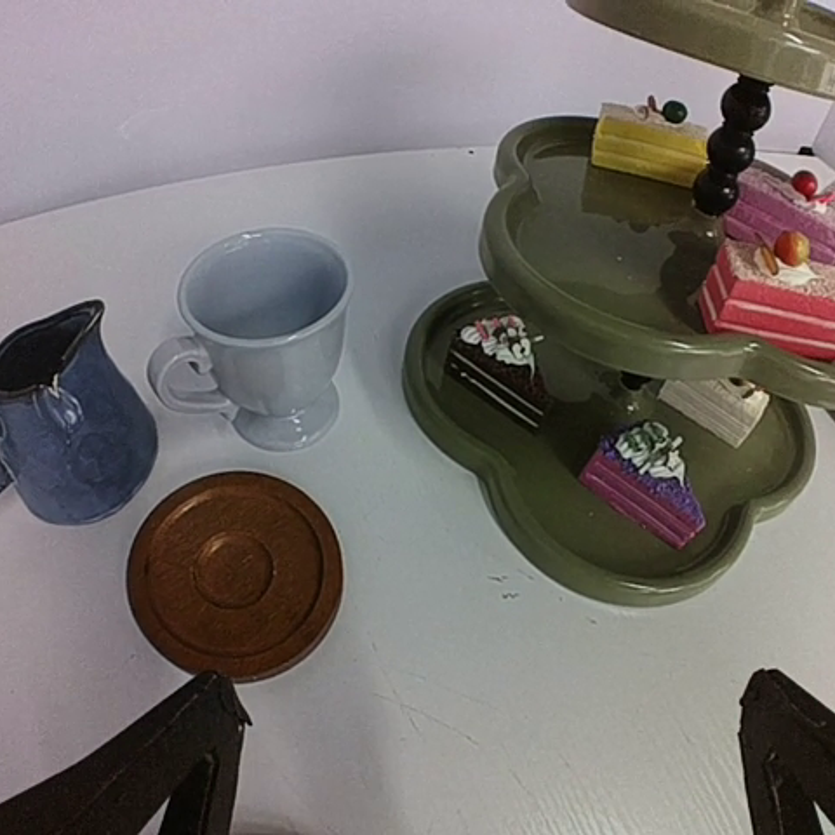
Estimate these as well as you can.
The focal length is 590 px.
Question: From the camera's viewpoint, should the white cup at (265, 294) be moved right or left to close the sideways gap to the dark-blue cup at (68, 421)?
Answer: left

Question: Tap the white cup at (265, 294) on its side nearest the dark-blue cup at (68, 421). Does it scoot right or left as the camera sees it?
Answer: right

